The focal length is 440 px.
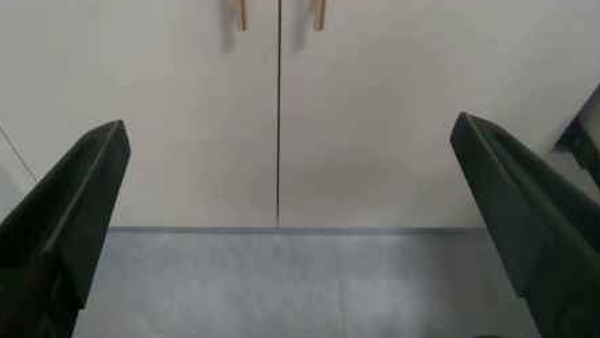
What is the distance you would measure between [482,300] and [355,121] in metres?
0.47

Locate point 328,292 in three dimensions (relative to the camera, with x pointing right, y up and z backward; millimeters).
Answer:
(51, -228, -833)

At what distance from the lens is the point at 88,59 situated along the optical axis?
1.557ft

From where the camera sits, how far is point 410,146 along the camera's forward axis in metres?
0.65

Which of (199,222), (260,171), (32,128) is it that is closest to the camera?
(32,128)

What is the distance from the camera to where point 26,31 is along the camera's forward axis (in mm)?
439

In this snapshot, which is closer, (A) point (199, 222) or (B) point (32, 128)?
(B) point (32, 128)

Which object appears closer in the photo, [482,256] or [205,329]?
[205,329]

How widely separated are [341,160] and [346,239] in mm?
290

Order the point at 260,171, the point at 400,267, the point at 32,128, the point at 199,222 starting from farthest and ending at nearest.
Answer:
the point at 400,267 → the point at 199,222 → the point at 260,171 → the point at 32,128

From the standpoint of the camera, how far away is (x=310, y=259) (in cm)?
87.1

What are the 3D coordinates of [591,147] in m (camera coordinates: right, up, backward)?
(0.388, 0.030, -0.623)

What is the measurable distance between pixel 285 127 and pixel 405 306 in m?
0.44

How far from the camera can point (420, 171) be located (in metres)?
0.69

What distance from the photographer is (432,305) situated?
2.749 ft

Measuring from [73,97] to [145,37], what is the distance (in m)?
0.14

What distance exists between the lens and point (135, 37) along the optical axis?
1.502 feet

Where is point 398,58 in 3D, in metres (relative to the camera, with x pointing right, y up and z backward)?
(0.113, 0.128, -0.516)

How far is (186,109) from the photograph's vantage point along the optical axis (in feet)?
1.81

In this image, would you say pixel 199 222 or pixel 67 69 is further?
pixel 199 222

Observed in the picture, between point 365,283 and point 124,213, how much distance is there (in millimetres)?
457

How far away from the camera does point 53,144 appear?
578mm

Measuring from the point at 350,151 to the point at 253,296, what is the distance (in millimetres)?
348
